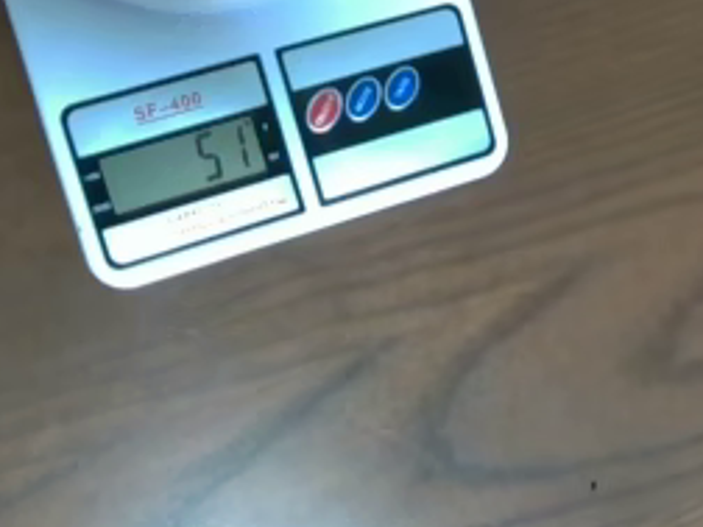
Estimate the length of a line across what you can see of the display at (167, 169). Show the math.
Actual size ≈ 5.2 cm
Edge pixels: (106, 188), (258, 143)
Size in the image = √((258 − 106)² + (188 − 143)²) = 159 px
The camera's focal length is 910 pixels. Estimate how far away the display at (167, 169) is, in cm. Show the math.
Distance from the camera = focal length × actual size ÷ size in the image = 910 × 5.2 ÷ 159 = 29.8 cm
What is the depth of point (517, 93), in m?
0.35
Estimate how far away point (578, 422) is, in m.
0.34
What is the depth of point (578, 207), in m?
0.35
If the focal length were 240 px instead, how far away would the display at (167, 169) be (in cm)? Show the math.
Distance from the camera = focal length × actual size ÷ size in the image = 240 × 5.2 ÷ 159 = 7.8 cm
